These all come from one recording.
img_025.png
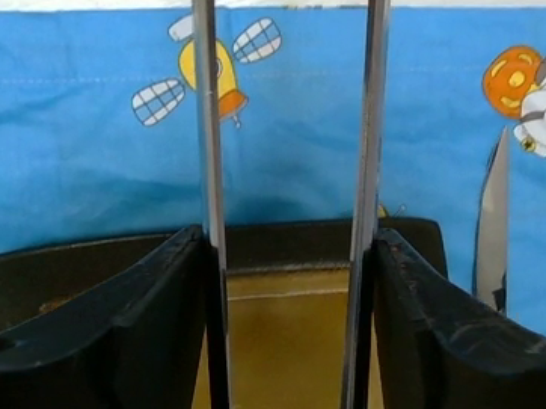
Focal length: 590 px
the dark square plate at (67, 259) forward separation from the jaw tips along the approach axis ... 4.0 centimetres
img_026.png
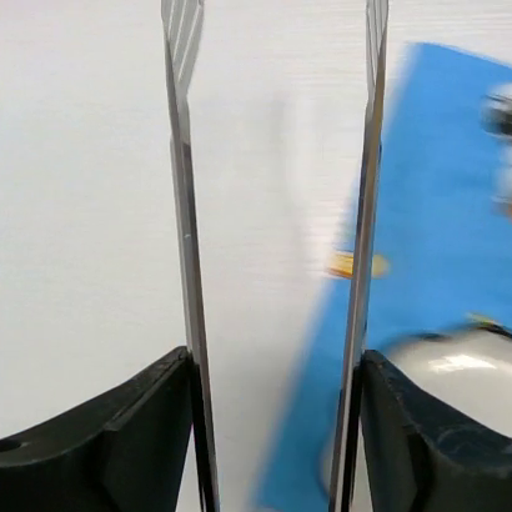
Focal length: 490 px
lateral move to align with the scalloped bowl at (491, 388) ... right by 10.6 centimetres
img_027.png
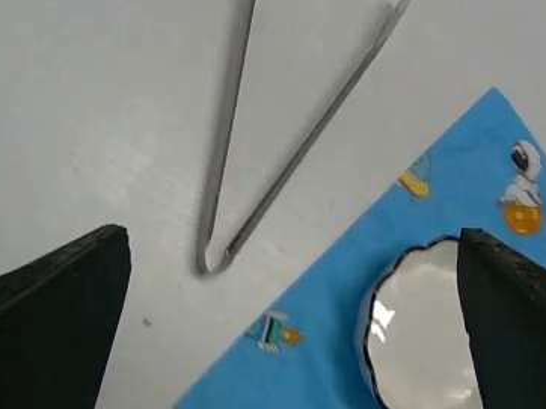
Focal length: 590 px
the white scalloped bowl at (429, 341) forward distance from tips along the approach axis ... 10.0 centimetres
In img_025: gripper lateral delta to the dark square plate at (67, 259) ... left by 9.2 centimetres
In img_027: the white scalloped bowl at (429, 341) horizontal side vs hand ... right
